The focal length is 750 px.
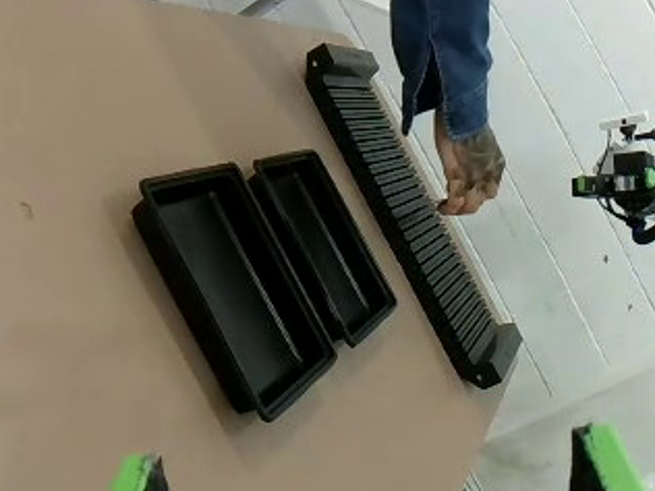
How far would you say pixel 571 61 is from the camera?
1.864 m

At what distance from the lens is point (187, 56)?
70.3 cm

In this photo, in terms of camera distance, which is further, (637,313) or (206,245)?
(637,313)

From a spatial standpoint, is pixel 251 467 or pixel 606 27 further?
pixel 606 27

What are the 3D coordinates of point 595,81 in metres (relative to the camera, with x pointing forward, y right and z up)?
(1.847, 0.699, 0.429)

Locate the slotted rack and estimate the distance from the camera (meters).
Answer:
[411, 216], 0.964 meters

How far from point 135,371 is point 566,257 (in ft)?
5.545

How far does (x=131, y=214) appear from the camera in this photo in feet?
1.727

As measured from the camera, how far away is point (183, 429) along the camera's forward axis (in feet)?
1.558

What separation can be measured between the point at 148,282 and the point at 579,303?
1.674 meters

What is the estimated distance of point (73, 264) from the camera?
46.0cm

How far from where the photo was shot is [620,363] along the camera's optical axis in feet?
6.392

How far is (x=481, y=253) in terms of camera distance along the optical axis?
206.5 cm

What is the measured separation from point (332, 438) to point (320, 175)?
282 mm

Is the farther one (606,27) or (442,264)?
(606,27)

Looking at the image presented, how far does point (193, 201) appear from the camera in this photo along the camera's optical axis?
0.598 meters

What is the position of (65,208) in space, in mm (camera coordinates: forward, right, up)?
(472, -172, 24)

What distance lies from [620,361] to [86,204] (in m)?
1.782
